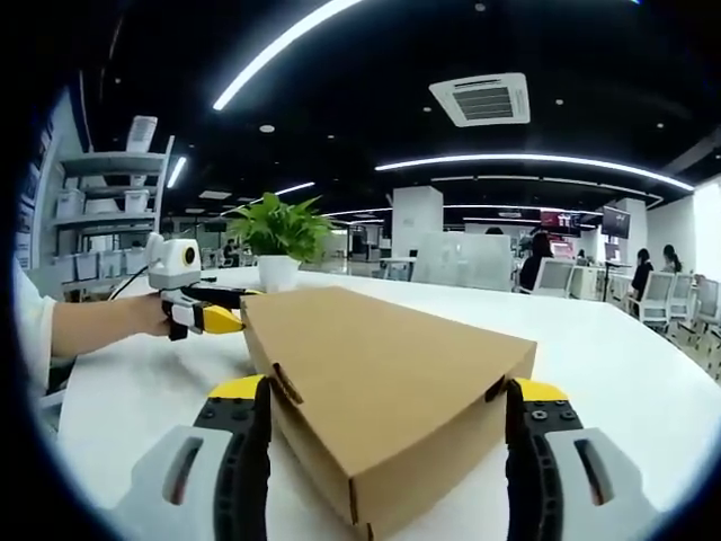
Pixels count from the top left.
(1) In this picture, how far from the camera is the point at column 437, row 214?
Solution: 5.30 meters
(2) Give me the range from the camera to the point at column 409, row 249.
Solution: 5.21 meters
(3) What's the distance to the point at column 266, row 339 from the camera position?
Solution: 0.16 meters
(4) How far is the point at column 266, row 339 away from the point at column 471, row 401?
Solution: 0.14 meters
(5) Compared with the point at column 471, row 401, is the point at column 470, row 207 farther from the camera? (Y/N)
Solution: Y
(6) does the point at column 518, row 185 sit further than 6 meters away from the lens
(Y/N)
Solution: N
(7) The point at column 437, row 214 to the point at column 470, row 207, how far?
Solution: 0.89 meters
